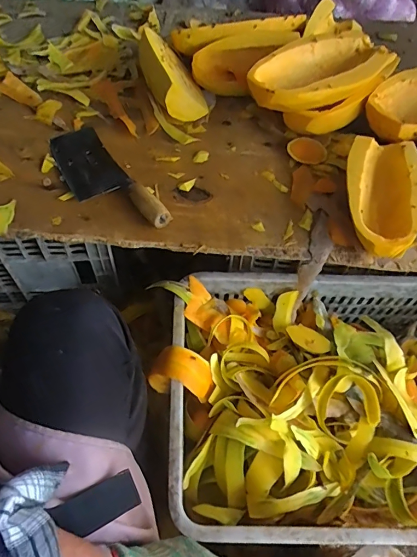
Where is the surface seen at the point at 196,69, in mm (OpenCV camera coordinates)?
(-20, -359, 693)

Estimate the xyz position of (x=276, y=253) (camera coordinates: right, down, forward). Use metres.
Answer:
(0.093, -0.035, 0.551)

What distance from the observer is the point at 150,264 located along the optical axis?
0.904 m

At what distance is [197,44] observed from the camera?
0.706 metres

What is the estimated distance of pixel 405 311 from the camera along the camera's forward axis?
681mm

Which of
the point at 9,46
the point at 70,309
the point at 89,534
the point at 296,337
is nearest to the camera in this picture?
the point at 89,534

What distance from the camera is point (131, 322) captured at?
74.1 centimetres

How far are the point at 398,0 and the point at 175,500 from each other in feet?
4.110

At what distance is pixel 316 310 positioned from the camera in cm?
64.4

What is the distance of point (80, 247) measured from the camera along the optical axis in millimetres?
665

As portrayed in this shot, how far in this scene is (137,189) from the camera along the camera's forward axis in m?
0.552

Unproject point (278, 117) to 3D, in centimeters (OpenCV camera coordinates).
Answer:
(11.8, -27.3, 68.1)

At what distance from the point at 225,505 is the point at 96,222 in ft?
1.345

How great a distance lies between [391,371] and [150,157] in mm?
484

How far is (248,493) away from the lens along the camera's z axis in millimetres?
507

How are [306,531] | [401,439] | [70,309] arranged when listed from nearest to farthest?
[70,309], [306,531], [401,439]

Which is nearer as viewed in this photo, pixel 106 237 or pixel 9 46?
pixel 106 237

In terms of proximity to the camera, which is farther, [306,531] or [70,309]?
[306,531]

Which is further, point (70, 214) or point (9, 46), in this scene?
point (9, 46)

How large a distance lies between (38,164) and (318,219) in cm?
42.2

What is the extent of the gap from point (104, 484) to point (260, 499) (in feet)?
0.794

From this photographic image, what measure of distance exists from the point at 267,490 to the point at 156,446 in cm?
20.1

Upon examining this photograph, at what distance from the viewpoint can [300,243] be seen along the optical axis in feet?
1.830
